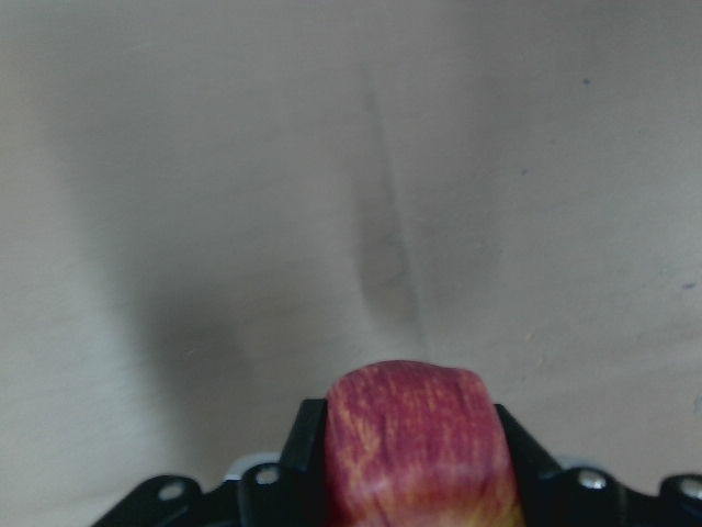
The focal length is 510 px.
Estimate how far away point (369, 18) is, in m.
0.219
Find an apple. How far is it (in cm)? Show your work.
Pixel: (418, 452)
Endpoints: (325, 443), (506, 443)
Apparent size = 506 - 325 = 181 px
Real size ~ 4.6 cm
Distance = focal length * real size / apparent size = 510 * 4.6 / 181 = 13.0 cm
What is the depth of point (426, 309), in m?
0.242
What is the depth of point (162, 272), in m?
0.231
